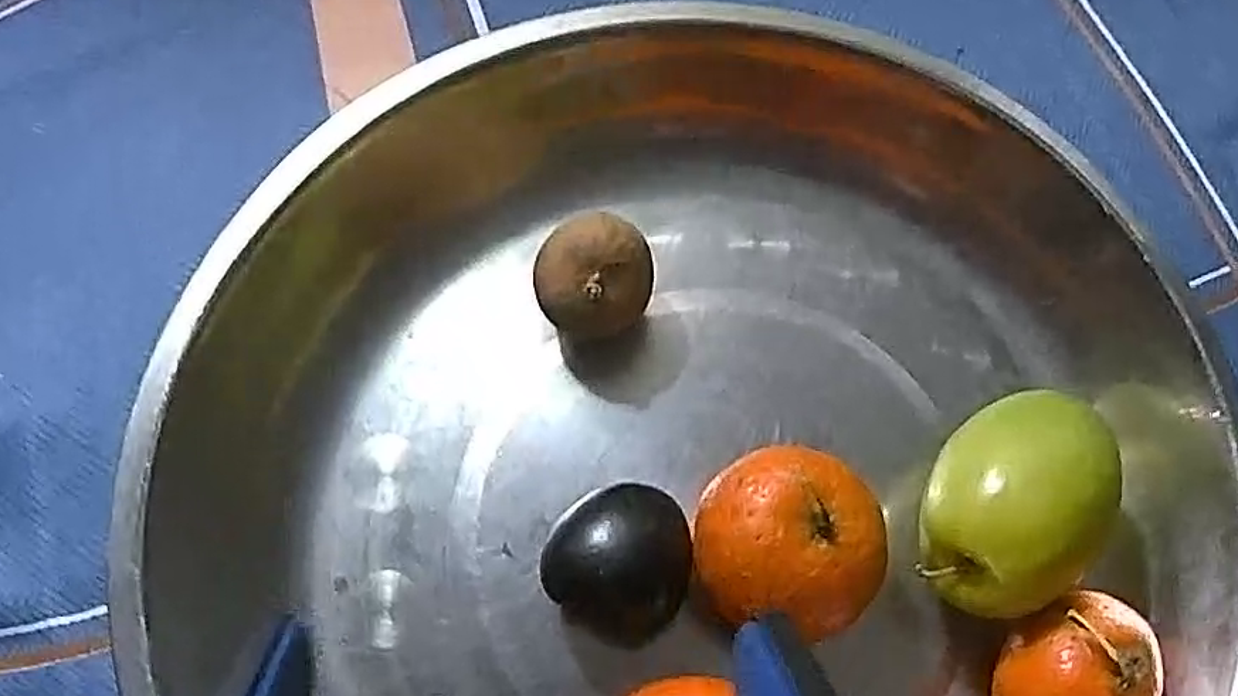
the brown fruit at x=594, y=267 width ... 2.5 centimetres
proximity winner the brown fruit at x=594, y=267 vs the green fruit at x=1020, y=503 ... The green fruit
